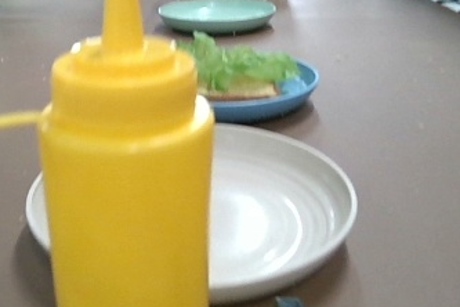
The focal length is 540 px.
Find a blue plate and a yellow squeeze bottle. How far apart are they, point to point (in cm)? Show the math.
Blue plate: pixel (296, 90), depth ≈ 52.4 cm
Yellow squeeze bottle: pixel (127, 126), depth ≈ 12.3 cm
Gap across the image ≈ 14.6 cm
Depth gap = 52.4 − 12.3 = 40.1 cm
Straight-line distance = √(gap across the image² + depth gap²) = √(14.6² + 40.1²) = 42.7 cm
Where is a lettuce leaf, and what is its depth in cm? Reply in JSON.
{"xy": [223, 67], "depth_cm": 53.7}
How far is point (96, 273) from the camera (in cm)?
13.8
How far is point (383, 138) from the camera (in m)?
0.451
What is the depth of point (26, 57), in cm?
74.1
